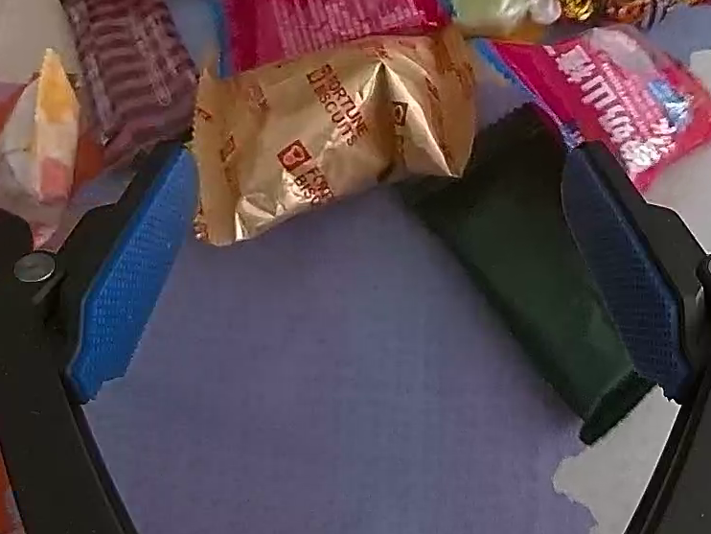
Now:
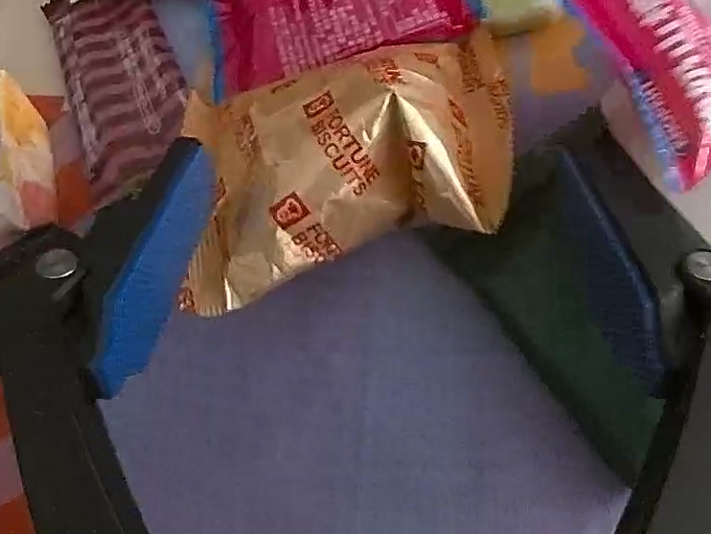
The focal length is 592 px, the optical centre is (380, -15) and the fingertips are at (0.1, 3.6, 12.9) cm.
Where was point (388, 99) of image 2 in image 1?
[378, 68]
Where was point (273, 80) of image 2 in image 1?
[275, 60]
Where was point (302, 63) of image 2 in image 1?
[300, 48]
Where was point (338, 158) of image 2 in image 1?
[336, 113]
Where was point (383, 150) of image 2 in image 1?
[372, 110]
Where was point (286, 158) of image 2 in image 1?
[291, 114]
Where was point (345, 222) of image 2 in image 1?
[337, 171]
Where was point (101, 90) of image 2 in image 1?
[115, 67]
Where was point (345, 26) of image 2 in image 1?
[338, 19]
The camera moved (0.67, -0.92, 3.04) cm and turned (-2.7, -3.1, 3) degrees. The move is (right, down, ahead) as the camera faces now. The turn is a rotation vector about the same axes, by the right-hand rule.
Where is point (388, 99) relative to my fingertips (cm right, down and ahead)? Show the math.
Same point in image 1: (378, 68)
Lens distortion: small
Without the rotation = (378, 68) rotated by (2.7, 3.1, -3) degrees = (414, 39)
Disparity in y = 39 - 99 = -60 px
Pixels from centre = 39 - (-15) = 54 px
Depth = (focal length · move down - pixels from centre · move ahead) / disparity = (592 · (-0.92) - 54 · 3.04) / (-60) = (-544.64 - 164.16) / (-60) = -708.8 / (-60) = 11.8 cm
Right of the camera = (x - centre x) · depth / focal length = (388 - 380) · 11.8 / 592 = 0.2 cm
Down from the camera = (y - centre y) · depth / focal length = (99 - (-15)) · 11.8 / 592 = 2.3 cm
Offset = (right, down, depth) - fingertips = (0.2, 2.3, 11.8) - (0.1, 3.6, 12.9) = (0.1, -1.3, -1.1) cm
Is that point where the fingertips would close? maybe
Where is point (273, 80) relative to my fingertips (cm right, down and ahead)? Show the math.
Same point in image 1: (275, 60)
Lens distortion: small
Without the rotation = (275, 60) rotated by (2.7, 3.1, -3) degrees = (311, 36)
Disparity in y = 36 - 80 = -44 px
Pixels from centre = 36 - (-15) = 51 px
Depth = (focal length · move down - pixels from centre · move ahead) / disparity = (592 · (-0.92) - 51 · 3.04) / (-44) = (-544.64 - 155.04) / (-44) = -699.68 / (-44) = 15.9 cm
Right of the camera = (x - centre x) · depth / focal length = (273 - 380) · 15.9 / 592 = -2.9 cm
Down from the camera = (y - centre y) · depth / focal length = (80 - (-15)) · 15.9 / 592 = 2.6 cm
Offset = (right, down, depth) - fingertips = (-2.9, 2.6, 15.9) - (0.1, 3.6, 12.9) = (-3.0, -1.0, 3.0) cm
Is that point where the fingertips would close? no
